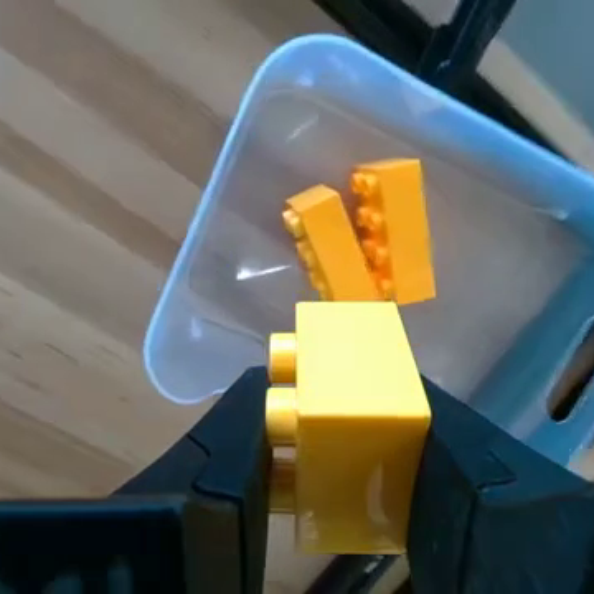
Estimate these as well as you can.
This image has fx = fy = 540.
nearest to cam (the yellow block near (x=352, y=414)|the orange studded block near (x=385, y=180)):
yellow block
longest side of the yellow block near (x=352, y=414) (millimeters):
46
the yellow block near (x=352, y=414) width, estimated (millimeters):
24
